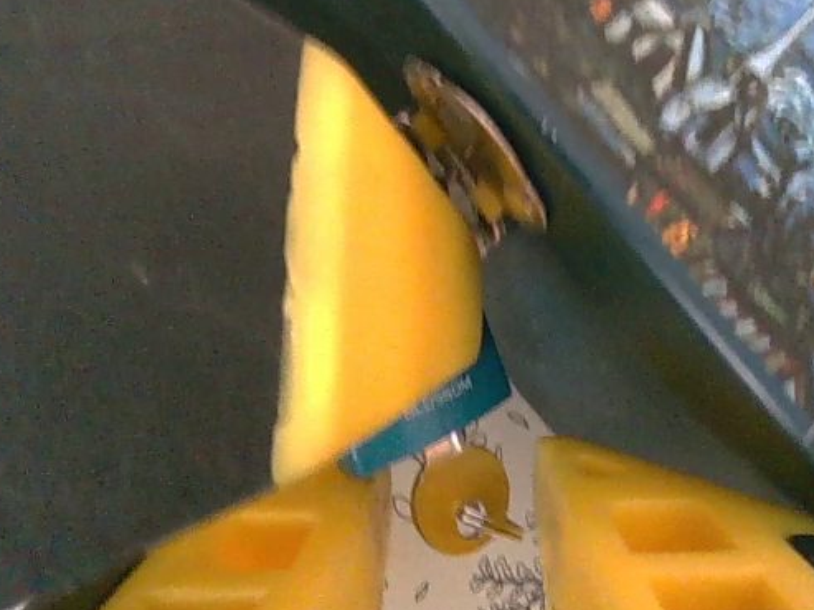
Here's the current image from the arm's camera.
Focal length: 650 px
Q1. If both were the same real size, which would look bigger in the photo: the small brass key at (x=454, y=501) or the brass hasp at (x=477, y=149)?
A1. the brass hasp

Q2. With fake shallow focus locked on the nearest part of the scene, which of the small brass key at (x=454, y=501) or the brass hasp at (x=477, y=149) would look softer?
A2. the small brass key

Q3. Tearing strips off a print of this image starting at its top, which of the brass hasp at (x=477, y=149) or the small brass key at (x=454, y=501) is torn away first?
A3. the brass hasp

